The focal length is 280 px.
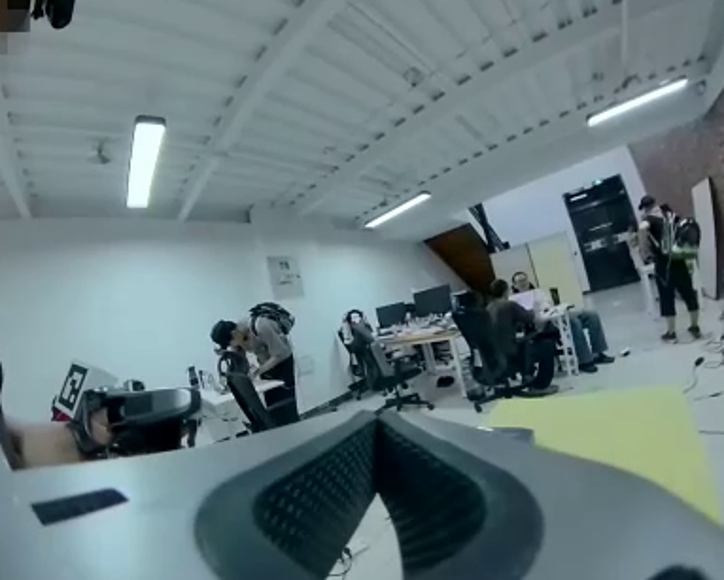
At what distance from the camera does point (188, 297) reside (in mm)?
3041

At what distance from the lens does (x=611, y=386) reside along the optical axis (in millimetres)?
1922

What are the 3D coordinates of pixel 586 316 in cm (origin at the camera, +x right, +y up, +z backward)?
(236.5, -29.9, -253.4)

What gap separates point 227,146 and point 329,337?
2836 millimetres

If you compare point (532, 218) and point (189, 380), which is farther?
point (532, 218)

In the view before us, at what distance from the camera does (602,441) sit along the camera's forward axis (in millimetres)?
518

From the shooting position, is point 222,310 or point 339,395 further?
point 339,395

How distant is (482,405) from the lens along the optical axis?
256.1 cm

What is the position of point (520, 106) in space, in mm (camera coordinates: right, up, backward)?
(1736, 2015, -2546)

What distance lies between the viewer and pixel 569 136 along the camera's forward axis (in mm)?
3011

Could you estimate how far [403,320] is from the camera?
432.6 cm

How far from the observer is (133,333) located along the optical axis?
2.568 m

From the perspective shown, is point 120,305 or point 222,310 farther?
point 222,310

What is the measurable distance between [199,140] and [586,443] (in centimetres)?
310.9

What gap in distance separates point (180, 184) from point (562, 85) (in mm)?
4240

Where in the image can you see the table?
(628, 444)

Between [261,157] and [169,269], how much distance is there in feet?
5.414

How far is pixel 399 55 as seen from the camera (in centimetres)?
174.2
